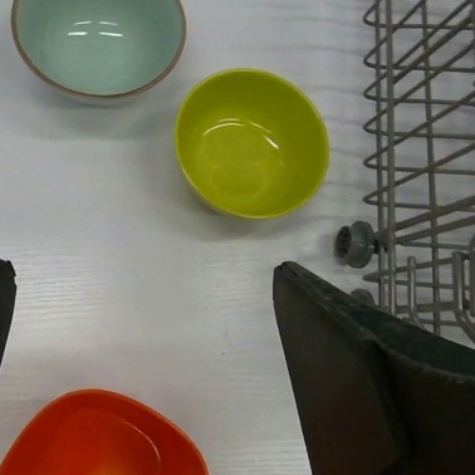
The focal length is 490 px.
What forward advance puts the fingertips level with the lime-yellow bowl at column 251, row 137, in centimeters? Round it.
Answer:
around 21 centimeters
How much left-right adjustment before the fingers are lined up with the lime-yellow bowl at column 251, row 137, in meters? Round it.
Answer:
0.08 meters right
